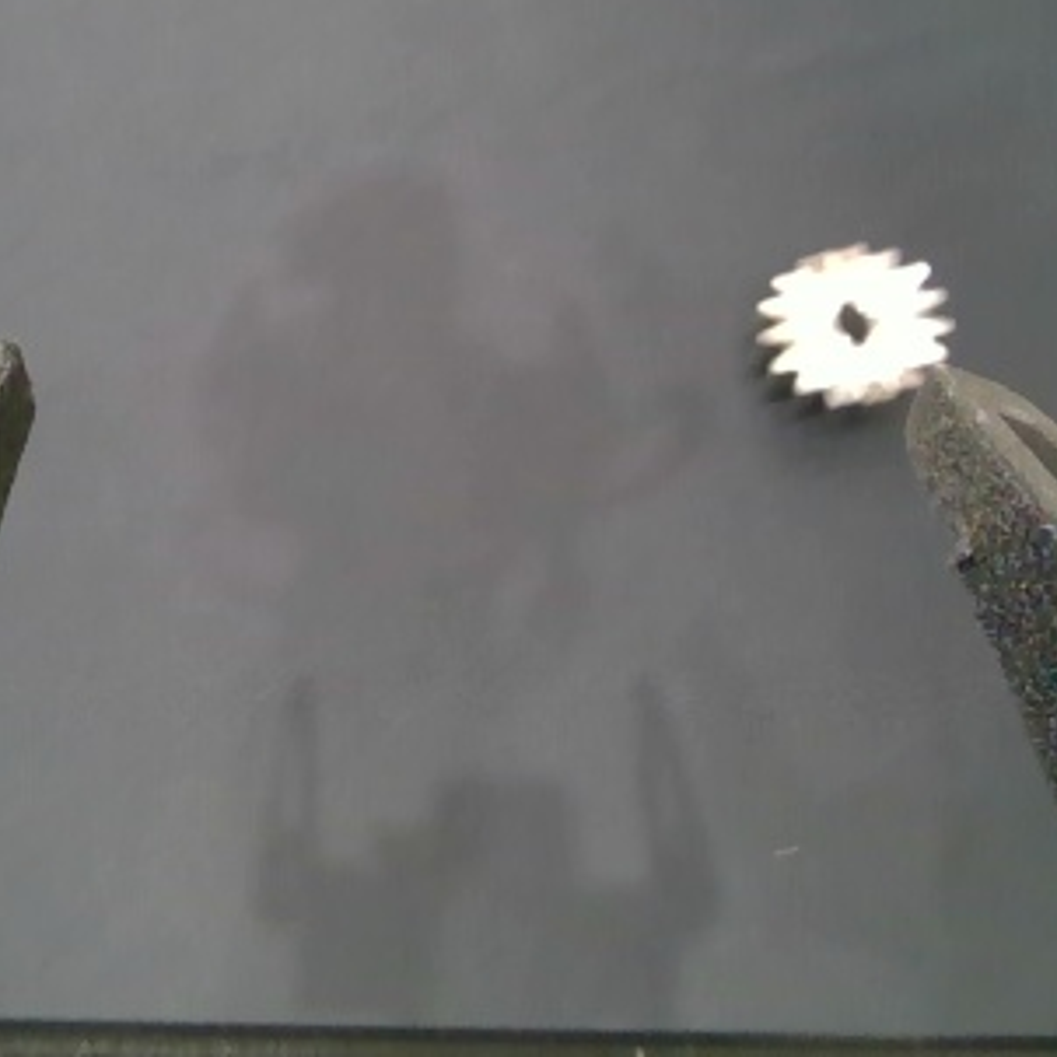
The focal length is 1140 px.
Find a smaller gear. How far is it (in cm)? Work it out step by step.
Pixel: (855, 334)
Endpoints: (766, 348), (936, 306)
Apparent span = √((936 − 766)² + (348 − 306)²) = 175 px
Real span ≈ 5.3 cm
Distance from the camera = focal length × real span ÷ apparent span = 1140 × 5.3 ÷ 175 = 34.5 cm
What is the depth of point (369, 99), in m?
0.405
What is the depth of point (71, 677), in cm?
36.1
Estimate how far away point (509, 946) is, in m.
0.331
